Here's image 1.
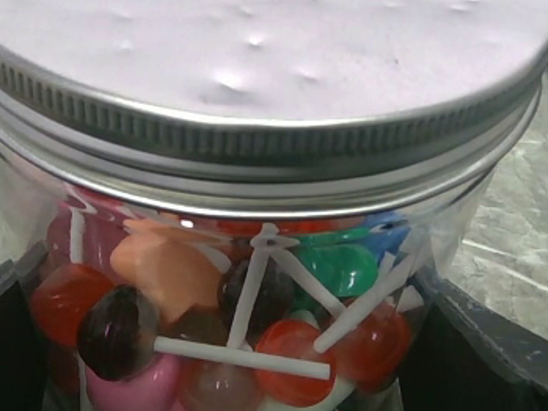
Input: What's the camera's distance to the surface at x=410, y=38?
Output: About 68 mm.
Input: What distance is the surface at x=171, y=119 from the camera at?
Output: About 56 mm.
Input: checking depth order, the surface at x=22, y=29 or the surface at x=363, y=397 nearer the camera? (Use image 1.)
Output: The surface at x=22, y=29.
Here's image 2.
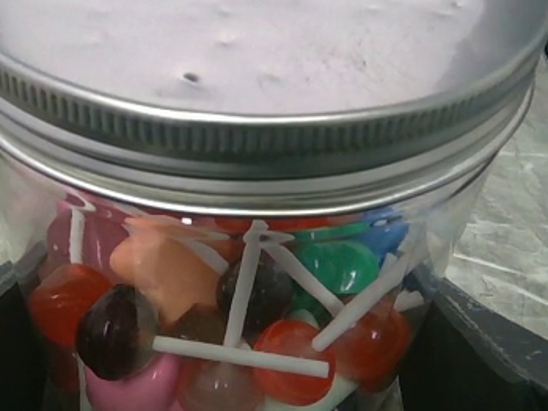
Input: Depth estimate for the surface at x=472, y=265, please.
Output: About 179 mm.
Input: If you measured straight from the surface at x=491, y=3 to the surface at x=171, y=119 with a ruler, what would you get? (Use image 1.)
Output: About 44 mm.
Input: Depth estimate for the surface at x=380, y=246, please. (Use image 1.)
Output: About 77 mm.
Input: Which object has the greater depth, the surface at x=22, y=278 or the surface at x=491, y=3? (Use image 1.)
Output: The surface at x=22, y=278.
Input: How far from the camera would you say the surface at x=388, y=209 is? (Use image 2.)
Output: About 69 mm.
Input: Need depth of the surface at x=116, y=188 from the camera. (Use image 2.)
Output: About 64 mm.
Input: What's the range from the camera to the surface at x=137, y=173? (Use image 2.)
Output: About 62 mm.
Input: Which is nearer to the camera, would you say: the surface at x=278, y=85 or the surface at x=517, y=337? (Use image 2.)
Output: The surface at x=278, y=85.
